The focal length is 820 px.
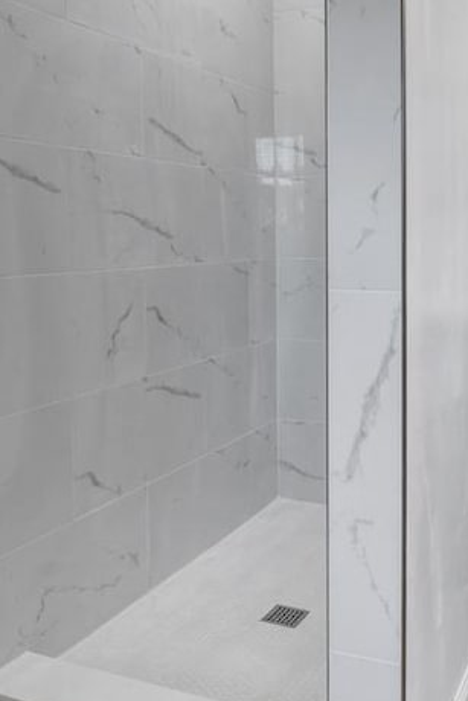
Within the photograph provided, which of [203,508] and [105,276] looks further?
[203,508]

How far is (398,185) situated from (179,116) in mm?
1426

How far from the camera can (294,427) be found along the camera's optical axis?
3224mm

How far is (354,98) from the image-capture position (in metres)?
1.25

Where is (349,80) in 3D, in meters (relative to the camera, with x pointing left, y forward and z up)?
(-0.18, 1.25, 0.43)

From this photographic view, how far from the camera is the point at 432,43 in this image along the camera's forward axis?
1401 millimetres

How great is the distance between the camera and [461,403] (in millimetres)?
1738

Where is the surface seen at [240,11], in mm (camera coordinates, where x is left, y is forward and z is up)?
(-18, 2807, 1194)

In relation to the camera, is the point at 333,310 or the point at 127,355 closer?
the point at 333,310

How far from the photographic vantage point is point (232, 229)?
2839 mm

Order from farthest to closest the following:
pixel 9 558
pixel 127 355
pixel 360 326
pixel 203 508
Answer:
pixel 203 508, pixel 127 355, pixel 9 558, pixel 360 326

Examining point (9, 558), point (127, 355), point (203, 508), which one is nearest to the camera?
point (9, 558)

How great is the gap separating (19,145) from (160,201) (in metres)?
0.60

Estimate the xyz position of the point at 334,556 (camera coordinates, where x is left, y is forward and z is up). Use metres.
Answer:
(-0.17, 1.39, -0.33)

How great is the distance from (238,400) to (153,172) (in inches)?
35.8

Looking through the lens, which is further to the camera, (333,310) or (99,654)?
(99,654)

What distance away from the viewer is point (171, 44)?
2.46 m

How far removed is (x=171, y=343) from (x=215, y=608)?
76 cm

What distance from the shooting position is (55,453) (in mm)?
2108

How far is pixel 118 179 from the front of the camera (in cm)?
227

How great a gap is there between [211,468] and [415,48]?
5.84ft

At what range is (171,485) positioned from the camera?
2.59 m

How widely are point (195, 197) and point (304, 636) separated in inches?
52.1
